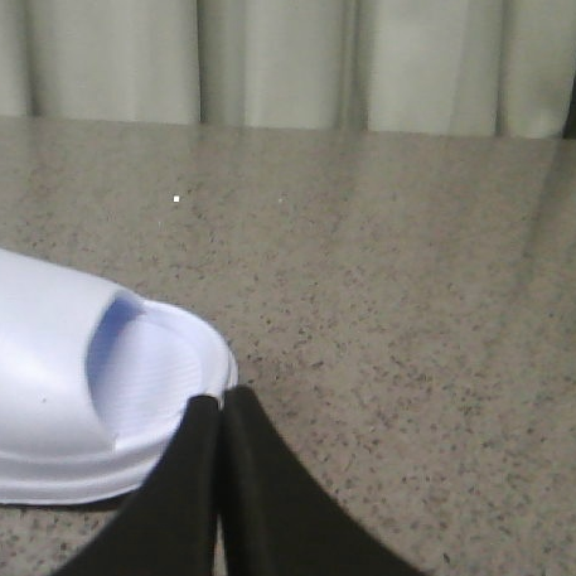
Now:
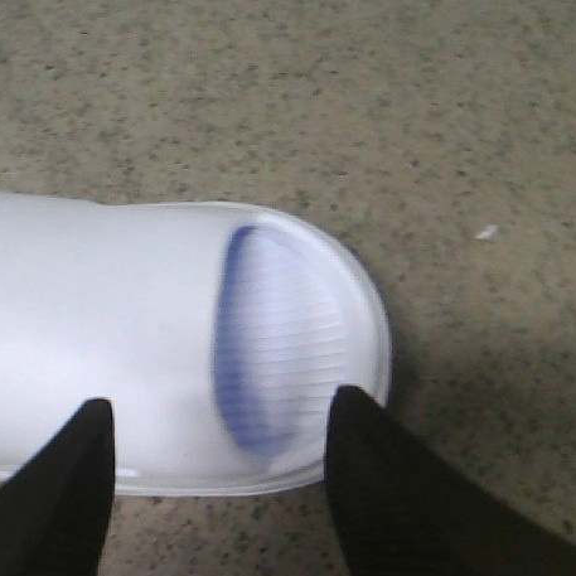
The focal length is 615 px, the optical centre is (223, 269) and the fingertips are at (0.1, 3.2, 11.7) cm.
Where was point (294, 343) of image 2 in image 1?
[157, 386]
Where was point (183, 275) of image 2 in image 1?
[70, 306]
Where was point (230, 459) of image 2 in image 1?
[85, 412]
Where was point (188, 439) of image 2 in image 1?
[50, 388]
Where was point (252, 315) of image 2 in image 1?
[126, 365]
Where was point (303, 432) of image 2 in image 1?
[150, 427]
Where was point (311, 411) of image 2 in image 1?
[160, 421]
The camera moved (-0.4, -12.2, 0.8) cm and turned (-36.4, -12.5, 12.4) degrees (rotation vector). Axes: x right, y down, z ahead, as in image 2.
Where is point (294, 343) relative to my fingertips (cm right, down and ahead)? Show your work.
Match in image 1: (157, 386)
Lens distortion: small
With the camera's turn undone = (157, 386) rotated by (36.4, 12.5, -12.4) degrees = (278, -28)
Disparity in y = -28 - 343 = -371 px
Pixels from centre = -28 - 269 = -297 px
Depth = (focal length * move down - pixels from centre * move ahead) / disparity = (615 * (-12.2) - (-297) * 0.8) / (-371) = (-7503 - (-237.6)) / (-371) = -7265.4 / (-371) = 19.6 cm
Right of the camera = (x - centre x) * depth / focal length = (294 - 223) * 19.6 / 615 = 2.3 cm
Down from the camera = (y - centre y) * depth / focal length = (343 - 269) * 19.6 / 615 = 2.4 cm
Offset = (right, down, depth) - fingertips = (2.3, 2.4, 19.6) - (0.1, 3.2, 11.7) = (2.2, -0.8, 7.9) cm
Would closing now pinch that exact spot? no
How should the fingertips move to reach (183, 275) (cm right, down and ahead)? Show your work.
Match in image 1: (70, 306)
Lens distortion: small
With the camera's turn undone = (70, 306) rotated by (36.4, 12.5, -12.4) degrees = (162, -97)
Disparity in y = -97 - 275 = -372 px
Pixels from centre = -97 - 269 = -366 px
Depth = (focal length * move down - pixels from centre * move ahead) / disparity = (615 * (-12.2) - (-366) * 0.8) / (-372) = (-7503 - (-292.8)) / (-372) = -7210.2 / (-372) = 19.4 cm
Right of the camera = (x - centre x) * depth / focal length = (183 - 223) * 19.4 / 615 = -1.3 cm
Down from the camera = (y - centre y) * depth / focal length = (275 - 269) * 19.4 / 615 = 0.2 cm
Offset = (right, down, depth) - fingertips = (-1.3, 0.2, 19.4) - (0.1, 3.2, 11.7) = (-1.4, -3.0, 7.7) cm
Would closing now pinch that exact spot? no
